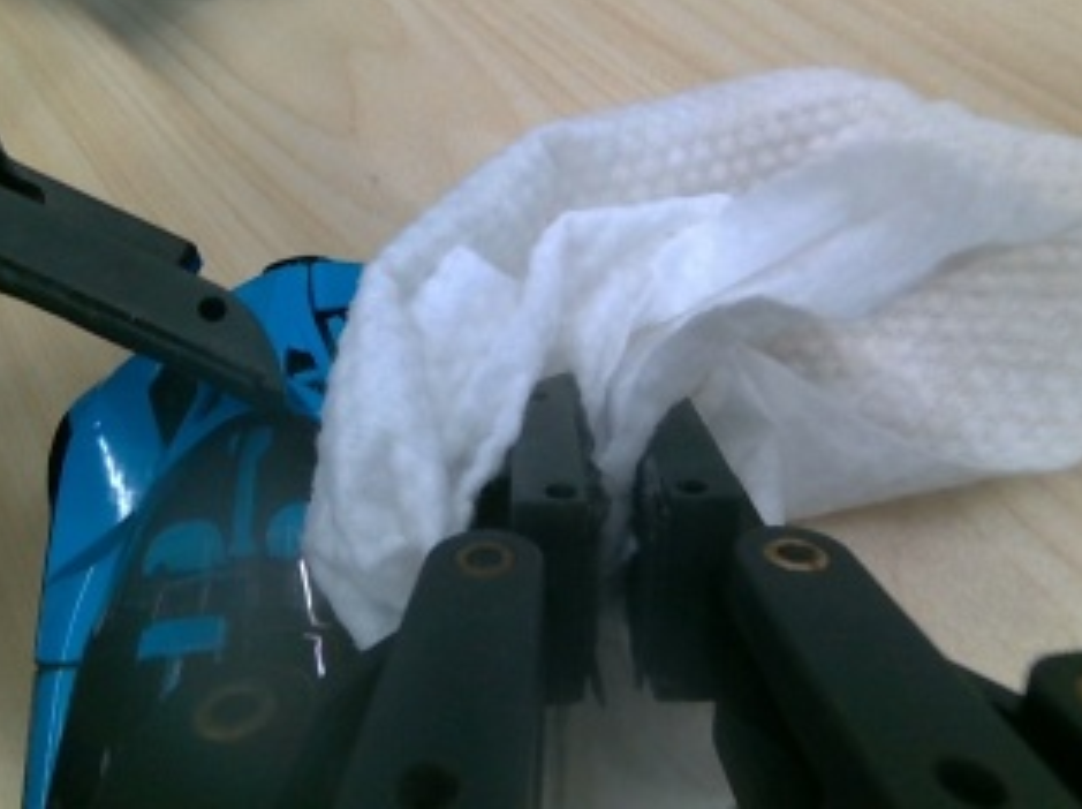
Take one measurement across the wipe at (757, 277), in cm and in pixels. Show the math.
Actual size ≈ 5.6 cm
Opposite edges: (709, 88), (817, 514)
Size in the image = √((817 − 709)² + (514 − 88)²) = 439 px
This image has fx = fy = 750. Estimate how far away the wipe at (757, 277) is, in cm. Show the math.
Distance from the camera = focal length × actual size ÷ size in the image = 750 × 5.6 ÷ 439 = 9.6 cm
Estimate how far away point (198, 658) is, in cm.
8.1
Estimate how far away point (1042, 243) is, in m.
0.092
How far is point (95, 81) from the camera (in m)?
0.186
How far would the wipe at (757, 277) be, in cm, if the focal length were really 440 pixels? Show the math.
Distance from the camera = focal length × actual size ÷ size in the image = 440 × 5.6 ÷ 439 = 5.6 cm
